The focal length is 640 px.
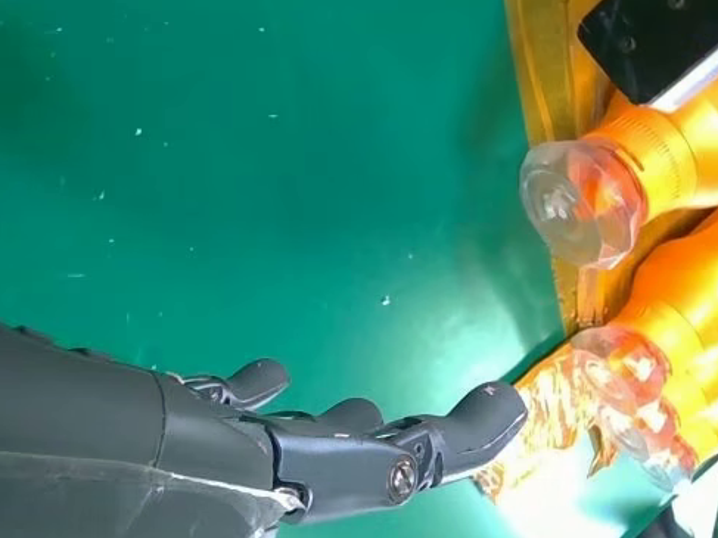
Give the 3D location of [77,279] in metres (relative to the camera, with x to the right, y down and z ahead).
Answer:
(-0.100, 0.004, 0.226)

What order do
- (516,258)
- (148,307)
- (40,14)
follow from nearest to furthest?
(40,14), (148,307), (516,258)

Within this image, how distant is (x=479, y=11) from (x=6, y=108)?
0.592ft

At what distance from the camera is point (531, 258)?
1.185 feet

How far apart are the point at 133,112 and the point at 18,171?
0.040 m

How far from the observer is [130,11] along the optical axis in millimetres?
191

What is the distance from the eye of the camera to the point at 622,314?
16.18 inches

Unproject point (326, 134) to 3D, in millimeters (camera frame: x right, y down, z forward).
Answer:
(-13, -53, 251)

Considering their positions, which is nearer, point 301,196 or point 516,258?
point 301,196

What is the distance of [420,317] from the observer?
13.20 inches

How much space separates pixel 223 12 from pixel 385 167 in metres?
0.097

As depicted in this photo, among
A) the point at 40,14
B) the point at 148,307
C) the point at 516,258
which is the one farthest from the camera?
the point at 516,258

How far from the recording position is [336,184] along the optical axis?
26.5cm

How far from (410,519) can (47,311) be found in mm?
296

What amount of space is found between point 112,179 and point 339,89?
90 mm

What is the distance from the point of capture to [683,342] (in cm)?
38.9

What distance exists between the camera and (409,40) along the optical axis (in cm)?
24.9

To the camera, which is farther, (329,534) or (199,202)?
(329,534)

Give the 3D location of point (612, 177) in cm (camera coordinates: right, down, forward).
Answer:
(11.6, -4.2, 28.9)

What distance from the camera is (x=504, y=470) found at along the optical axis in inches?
18.05

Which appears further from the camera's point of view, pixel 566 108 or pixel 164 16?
pixel 566 108

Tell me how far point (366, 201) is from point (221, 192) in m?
0.067

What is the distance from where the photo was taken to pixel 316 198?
263 mm
